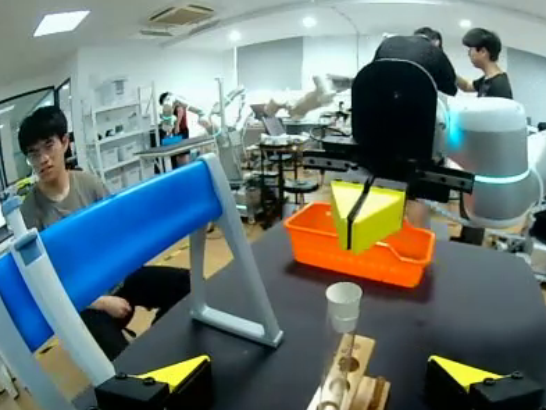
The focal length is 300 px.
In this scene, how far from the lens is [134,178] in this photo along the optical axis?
4.370 metres

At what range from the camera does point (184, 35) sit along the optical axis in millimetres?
4278

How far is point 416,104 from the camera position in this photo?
0.628ft

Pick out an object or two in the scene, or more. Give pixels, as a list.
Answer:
- pale stopper (343, 306)

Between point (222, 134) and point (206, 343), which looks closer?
point (206, 343)

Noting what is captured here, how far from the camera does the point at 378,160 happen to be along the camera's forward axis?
0.214 meters

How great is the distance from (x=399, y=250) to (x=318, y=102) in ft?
4.113

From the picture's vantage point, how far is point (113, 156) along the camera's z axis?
402.4cm

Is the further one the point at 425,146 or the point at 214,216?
the point at 214,216

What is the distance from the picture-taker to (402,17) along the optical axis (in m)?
3.382

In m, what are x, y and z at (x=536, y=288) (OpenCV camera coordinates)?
(0.566, 0.158, 0.428)

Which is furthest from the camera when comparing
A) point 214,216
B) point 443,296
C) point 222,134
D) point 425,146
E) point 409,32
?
point 409,32

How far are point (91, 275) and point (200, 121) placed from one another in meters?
2.748

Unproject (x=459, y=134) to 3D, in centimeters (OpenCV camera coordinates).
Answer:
(21.5, -9.4, 29.5)

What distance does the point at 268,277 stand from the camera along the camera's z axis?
0.574 meters

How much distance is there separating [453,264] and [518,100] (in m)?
5.060

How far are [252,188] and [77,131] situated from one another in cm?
324.8

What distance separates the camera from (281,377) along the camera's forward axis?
1.119 ft
